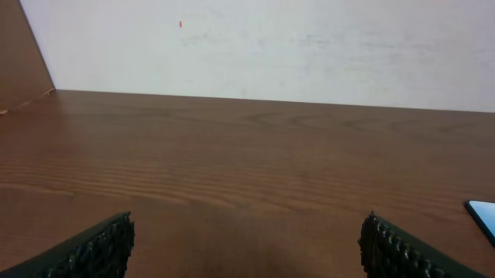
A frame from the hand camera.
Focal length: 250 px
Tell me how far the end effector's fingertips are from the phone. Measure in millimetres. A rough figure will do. approx. 375 mm
